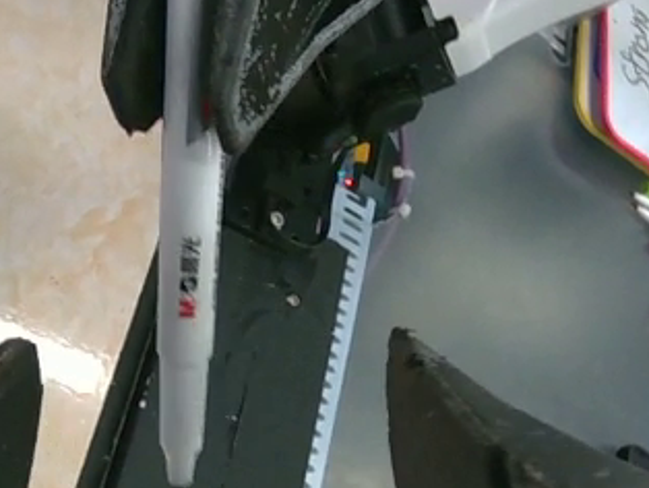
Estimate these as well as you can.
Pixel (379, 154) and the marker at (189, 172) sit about 0.494 metres from each other.
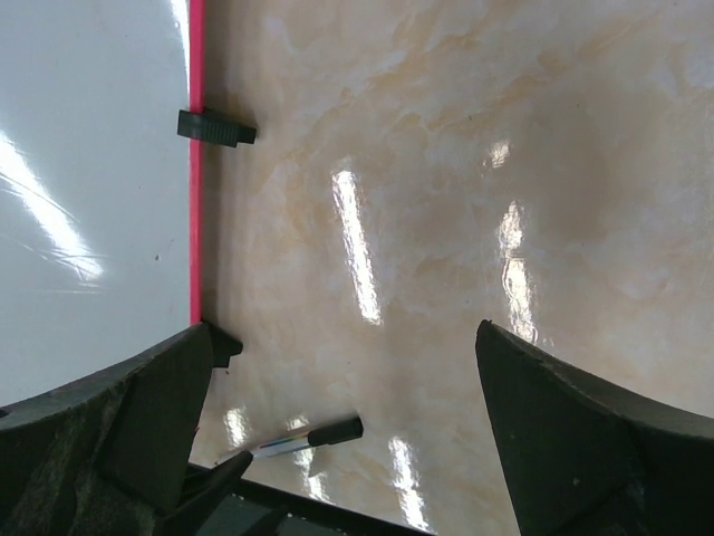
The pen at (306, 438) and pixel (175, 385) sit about 0.202 metres from each other.
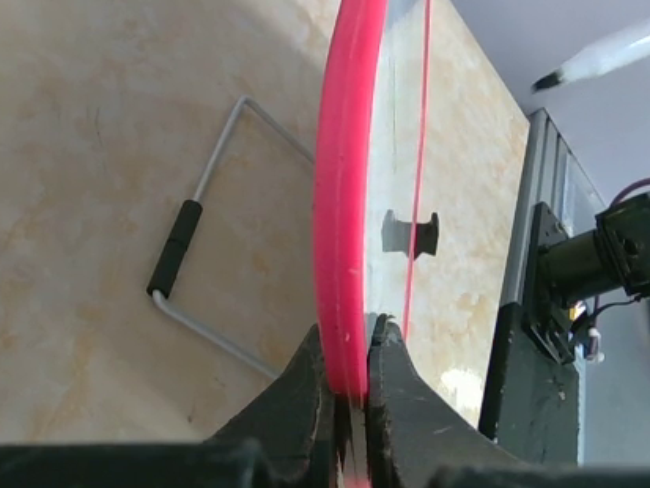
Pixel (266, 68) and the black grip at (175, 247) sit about 0.158 metres from each other.
